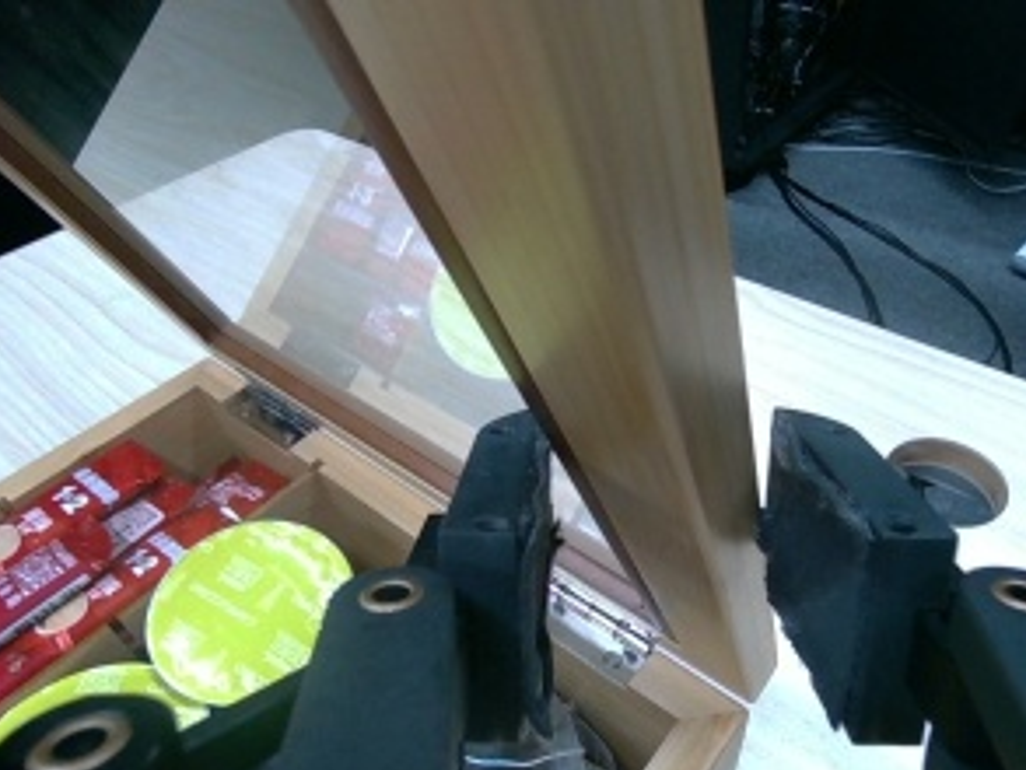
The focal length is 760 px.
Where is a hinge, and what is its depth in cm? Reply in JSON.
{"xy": [604, 635], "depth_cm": 19.5}
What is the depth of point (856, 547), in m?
0.072
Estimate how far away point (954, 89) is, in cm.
164.7
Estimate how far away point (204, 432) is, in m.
0.278
